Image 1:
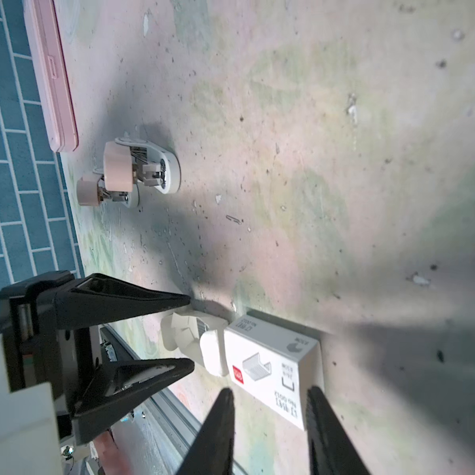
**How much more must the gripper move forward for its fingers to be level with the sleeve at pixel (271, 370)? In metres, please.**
0.024

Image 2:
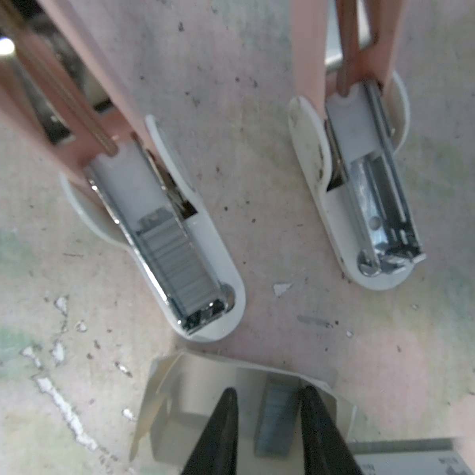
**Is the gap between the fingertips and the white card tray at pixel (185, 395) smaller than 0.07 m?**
Yes.

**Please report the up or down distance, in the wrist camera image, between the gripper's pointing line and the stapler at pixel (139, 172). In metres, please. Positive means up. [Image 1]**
0.049

